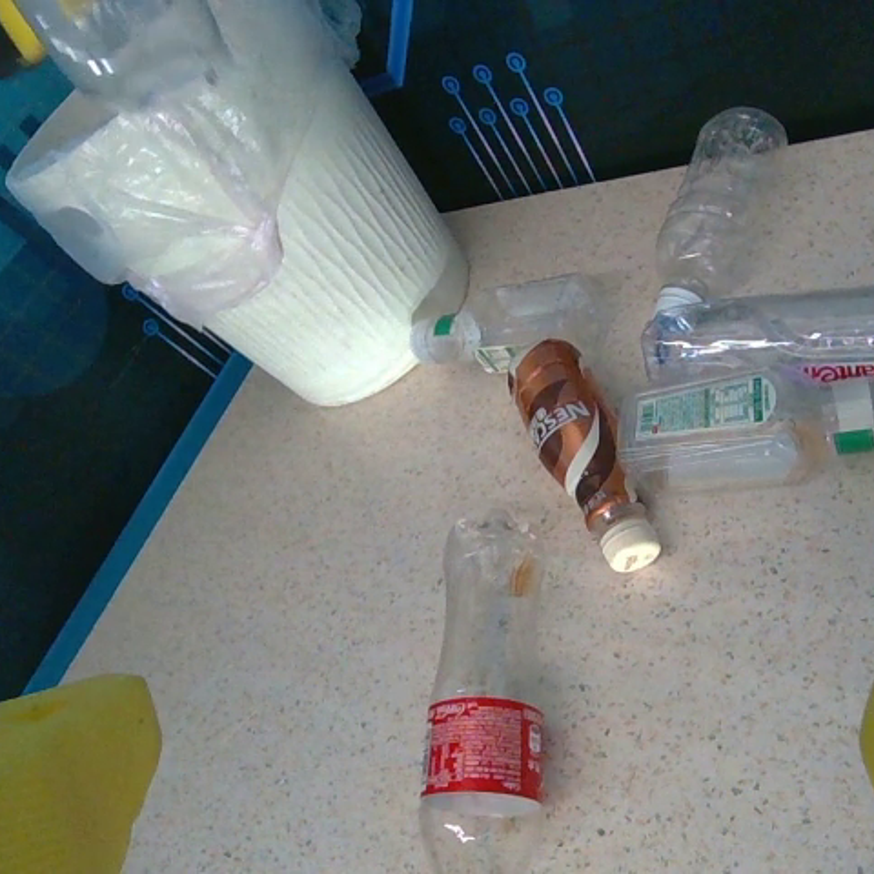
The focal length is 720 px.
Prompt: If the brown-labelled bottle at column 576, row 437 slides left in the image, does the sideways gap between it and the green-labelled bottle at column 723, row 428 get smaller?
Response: no

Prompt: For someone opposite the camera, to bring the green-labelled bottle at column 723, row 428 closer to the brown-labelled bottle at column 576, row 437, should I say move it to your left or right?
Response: right

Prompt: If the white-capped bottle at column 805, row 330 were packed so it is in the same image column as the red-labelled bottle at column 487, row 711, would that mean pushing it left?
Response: yes

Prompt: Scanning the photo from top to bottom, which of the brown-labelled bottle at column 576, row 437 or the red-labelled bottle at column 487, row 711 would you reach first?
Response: the brown-labelled bottle

